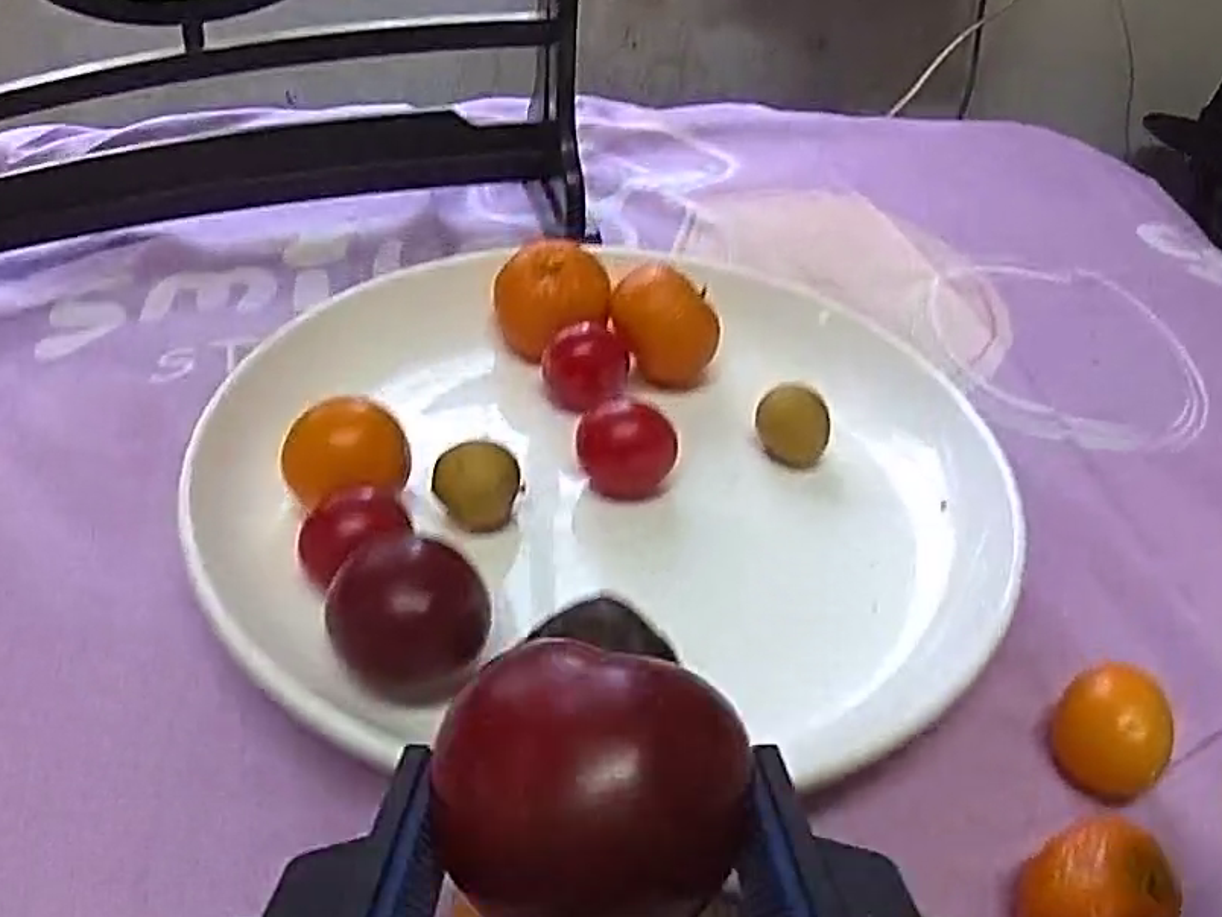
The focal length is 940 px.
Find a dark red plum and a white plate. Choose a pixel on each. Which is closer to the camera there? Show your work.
Dark red plum: at (592, 796), depth: about 9.7 cm
White plate: at (842, 590), depth: about 27.4 cm
Depths: 9.7 < 27.4
Answer: dark red plum
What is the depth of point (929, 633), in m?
0.251
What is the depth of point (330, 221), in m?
0.436
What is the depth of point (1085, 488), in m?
0.321
